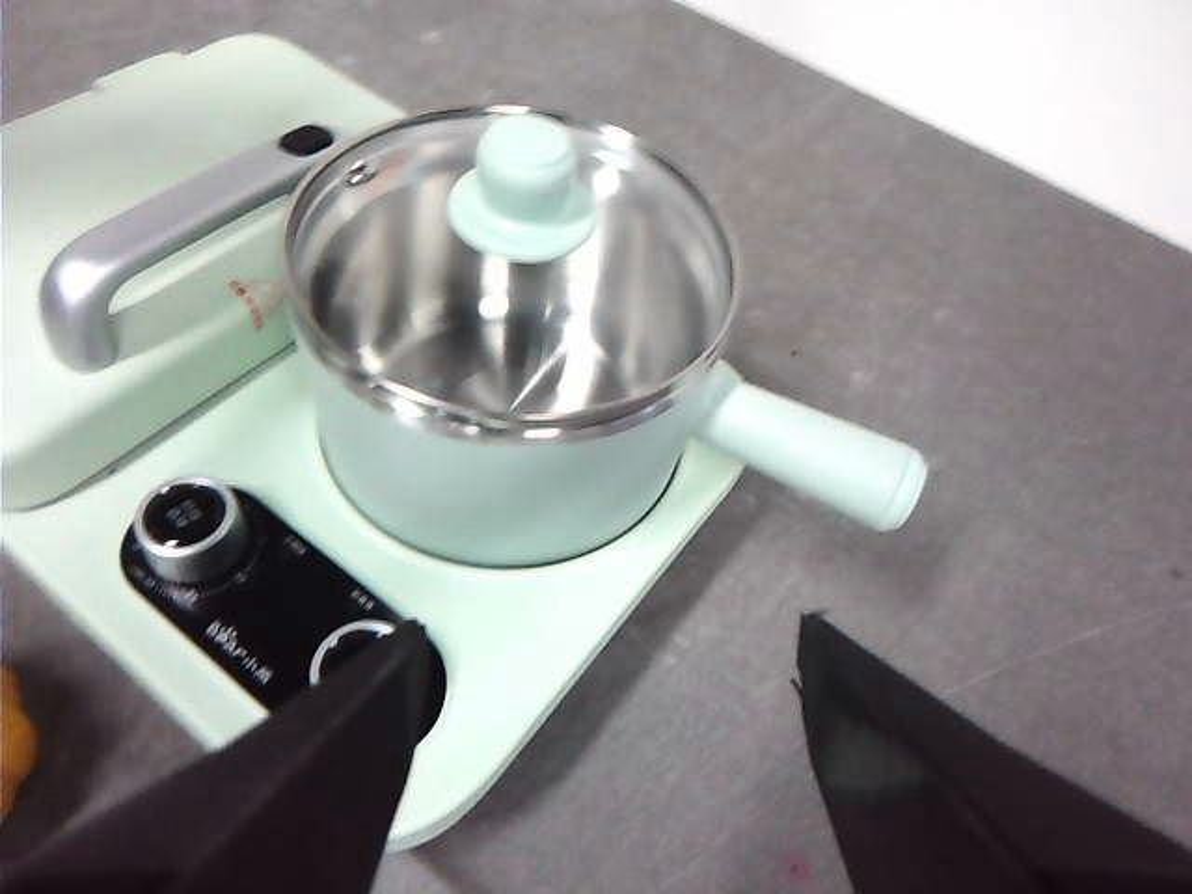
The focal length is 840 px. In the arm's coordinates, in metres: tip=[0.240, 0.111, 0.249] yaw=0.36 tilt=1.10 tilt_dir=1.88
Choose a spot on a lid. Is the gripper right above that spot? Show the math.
Lid: pixel (466, 222)
Going straight down, the gripper lands: below the image
Error right in the image ≈ -0.043 m
Error up in the image ≈ 0.174 m
Image right, in the arm's axes = (cos(yaw), sin(yaw)) = (cos(0.36), sin(0.36)) = (0.936, 0.352)
Image up, in the arm's axes = (-sin(yaw), cos(yaw)) = (-0.352, 0.936)
Move = error right · image right + error up · image up = -0.043 · (0.936, 0.352) + 0.174 · (-0.352, 0.936) = (-0.101, 0.148) m
Goal = tip + move = (0.240, 0.111) + (-0.101, 0.148) = (0.139, 0.259) m
Length of the move = √((-0.101)² + 0.148²) = 0.179 m
Lined up (within 0.02 m)? 0.179 ≥ 0.02, so no
